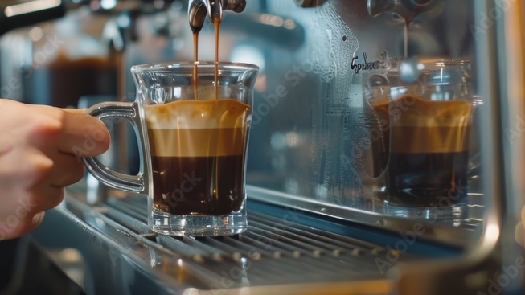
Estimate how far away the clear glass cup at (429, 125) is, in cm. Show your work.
Endpoints: (434, 58), (429, 211)
True size ≈ 10.1 cm
Size in pixels = √((434 - 429)² + (211 - 58)²) = 153 px
Focal length ≈ 730 px
Distance = focal length × true size / size in pixels = 730 × 10.1 / 153 = 48.2 cm
